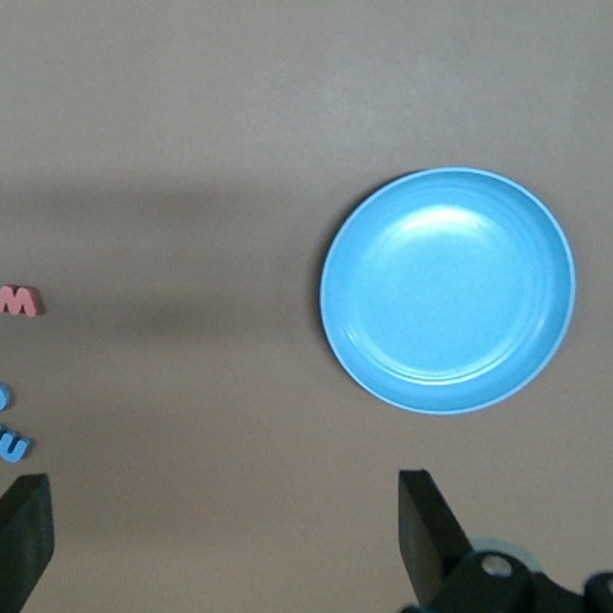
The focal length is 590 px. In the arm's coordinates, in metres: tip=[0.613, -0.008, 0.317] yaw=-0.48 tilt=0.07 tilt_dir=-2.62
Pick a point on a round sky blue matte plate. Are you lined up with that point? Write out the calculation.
Round sky blue matte plate: at (449, 292)
Going straight down, the gripper lands at: (263, 268)
Error right in the picture ≈ 0.152 m
Error up in the picture ≈ -0.021 m
Picture right, in the arm's axes = (cos(yaw), sin(yaw)) = (cos(-0.48), sin(-0.48)) = (0.887, -0.462)
Picture up, in the arm's axes = (-sin(yaw), cos(yaw)) = (0.462, 0.887)
Move = error right * picture right + error up * picture up = 0.152 * (0.887, -0.462) + (-0.021) * (0.462, 0.887) = (0.125, -0.089) m
New position = tip + move = (0.613, -0.008) + (0.125, -0.089) = (0.738, -0.097) m
Length of the move = sqrt(0.125^2 + (-0.089)^2) = 0.153 m
Lined up (within 0.02 m)? 0.153 >= 0.02, so no
